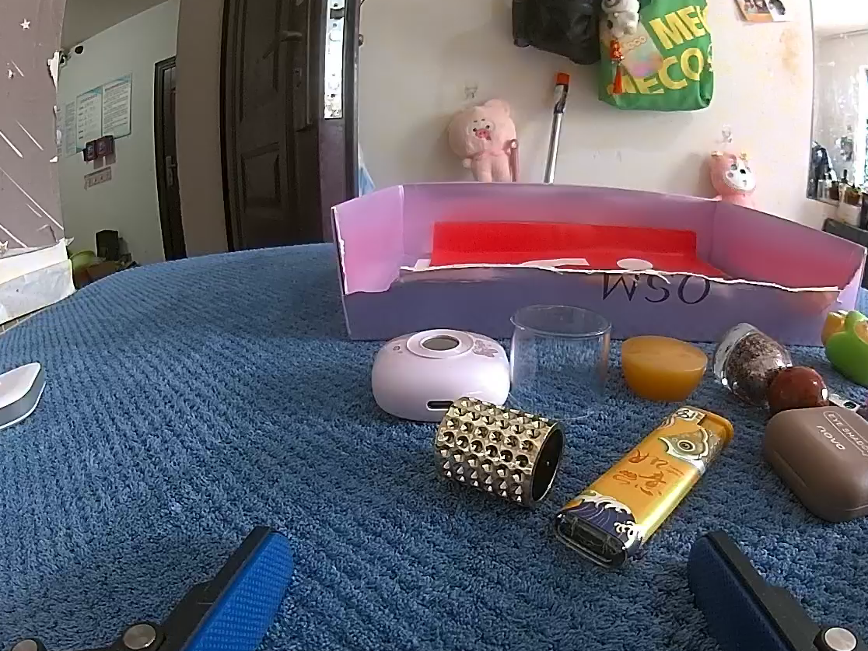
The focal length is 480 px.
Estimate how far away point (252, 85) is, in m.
0.811
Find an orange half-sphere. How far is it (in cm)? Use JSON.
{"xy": [663, 364], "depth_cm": 18.2}
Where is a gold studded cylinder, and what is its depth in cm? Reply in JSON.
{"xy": [500, 449], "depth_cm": 12.5}
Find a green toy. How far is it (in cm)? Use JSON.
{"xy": [861, 346], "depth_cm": 19.5}
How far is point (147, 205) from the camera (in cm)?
301.5
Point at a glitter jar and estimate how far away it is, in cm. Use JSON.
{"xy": [752, 362], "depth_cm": 17.8}
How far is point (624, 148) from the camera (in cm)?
118.7
